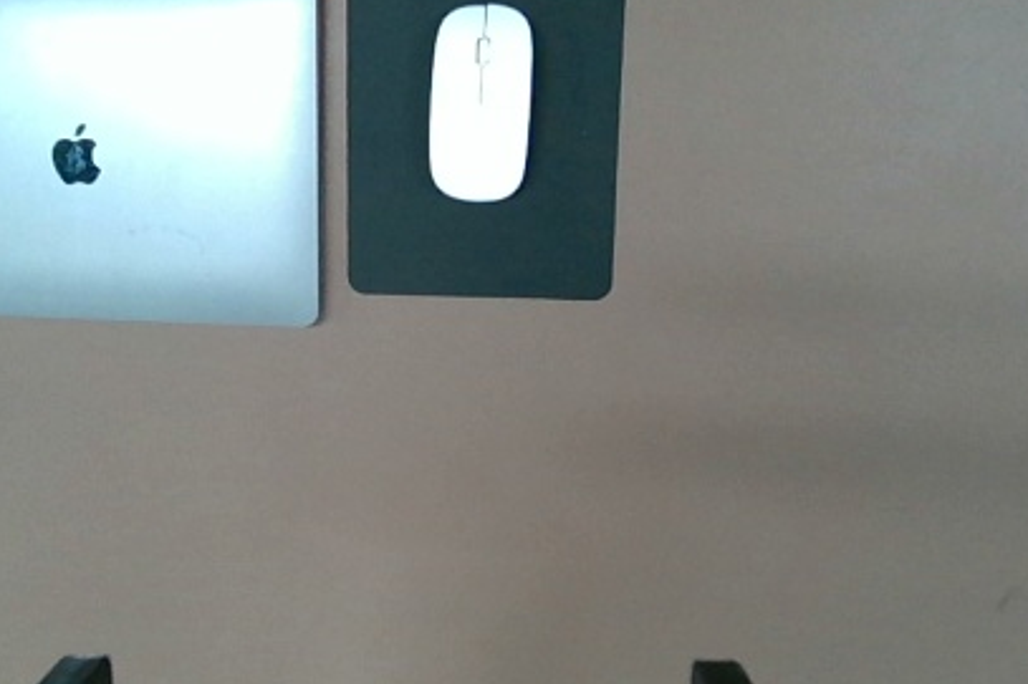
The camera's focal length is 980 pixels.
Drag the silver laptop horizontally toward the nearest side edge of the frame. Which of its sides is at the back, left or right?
Right.

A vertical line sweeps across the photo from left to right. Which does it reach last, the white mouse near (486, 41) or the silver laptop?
The white mouse.

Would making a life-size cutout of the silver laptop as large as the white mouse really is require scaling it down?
Yes.

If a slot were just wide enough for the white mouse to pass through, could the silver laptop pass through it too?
No.

